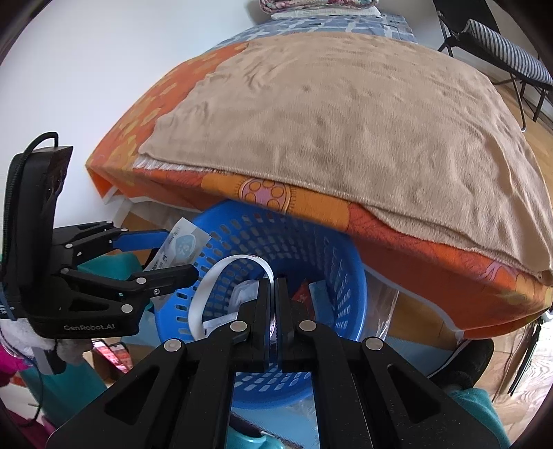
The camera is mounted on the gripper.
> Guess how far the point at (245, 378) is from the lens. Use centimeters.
22.7 cm
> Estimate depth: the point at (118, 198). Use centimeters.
72.3 cm
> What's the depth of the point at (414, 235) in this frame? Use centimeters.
14.1 cm
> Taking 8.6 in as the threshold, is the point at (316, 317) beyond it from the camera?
yes
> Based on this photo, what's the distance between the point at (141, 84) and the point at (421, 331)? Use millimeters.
1240 mm
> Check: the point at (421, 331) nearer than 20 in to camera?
yes
